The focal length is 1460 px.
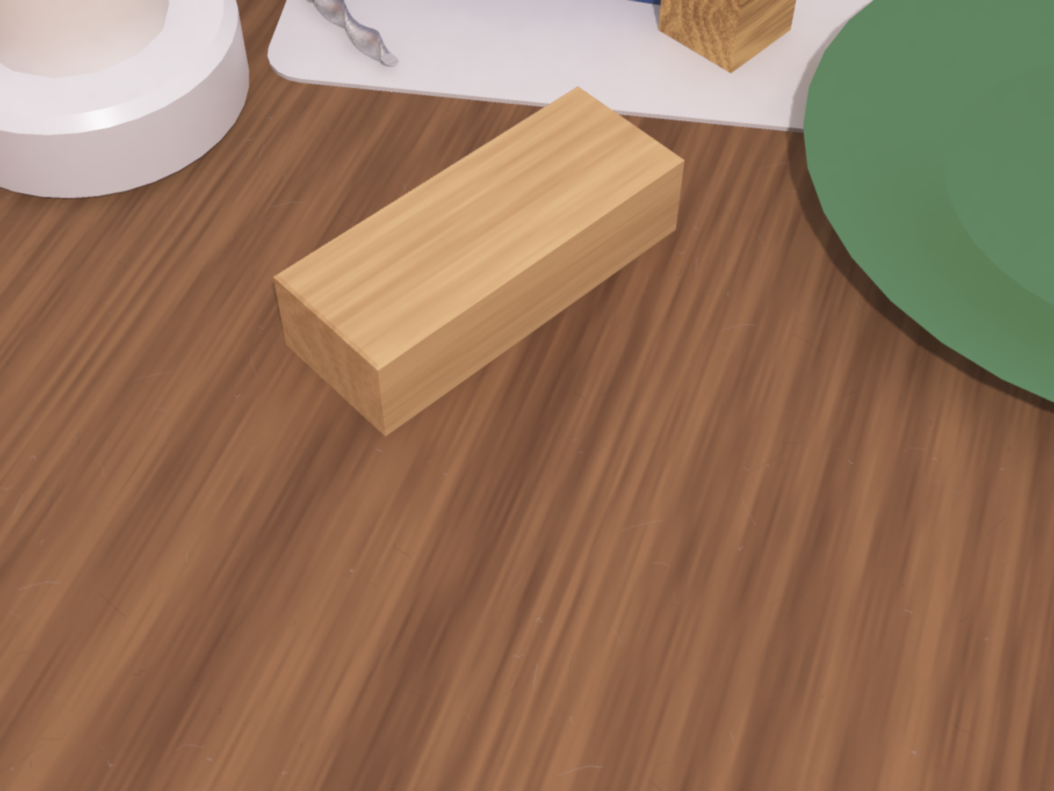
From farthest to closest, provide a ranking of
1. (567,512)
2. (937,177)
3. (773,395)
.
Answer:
(937,177) > (773,395) > (567,512)

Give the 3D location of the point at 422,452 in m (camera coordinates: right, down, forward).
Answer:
(-0.030, 0.016, 0.417)

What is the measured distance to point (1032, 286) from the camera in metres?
0.450

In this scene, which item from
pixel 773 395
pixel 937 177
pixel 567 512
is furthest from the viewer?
pixel 937 177

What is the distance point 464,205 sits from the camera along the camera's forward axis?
433 mm

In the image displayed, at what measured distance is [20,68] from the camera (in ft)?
1.515

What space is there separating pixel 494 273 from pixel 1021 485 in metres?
0.160

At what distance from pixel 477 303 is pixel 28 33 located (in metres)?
0.167

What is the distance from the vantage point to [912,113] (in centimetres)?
49.1

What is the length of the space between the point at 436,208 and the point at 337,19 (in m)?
0.131

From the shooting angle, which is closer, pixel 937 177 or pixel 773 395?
pixel 773 395

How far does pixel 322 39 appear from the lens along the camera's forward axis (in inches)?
20.72

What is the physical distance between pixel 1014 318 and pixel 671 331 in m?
0.101

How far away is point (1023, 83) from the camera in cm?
50.8

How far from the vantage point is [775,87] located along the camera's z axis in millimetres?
512

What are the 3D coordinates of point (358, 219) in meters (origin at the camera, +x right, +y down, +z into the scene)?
(-0.054, -0.057, 0.474)

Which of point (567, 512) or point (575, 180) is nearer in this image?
point (567, 512)

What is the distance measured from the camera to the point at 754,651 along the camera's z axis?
379mm

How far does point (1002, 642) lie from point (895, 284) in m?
0.111

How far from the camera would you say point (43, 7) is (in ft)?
1.447

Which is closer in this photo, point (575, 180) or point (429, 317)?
point (429, 317)

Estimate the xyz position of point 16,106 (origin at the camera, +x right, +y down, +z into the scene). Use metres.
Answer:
(-0.158, -0.089, 0.453)

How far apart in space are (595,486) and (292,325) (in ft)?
0.328
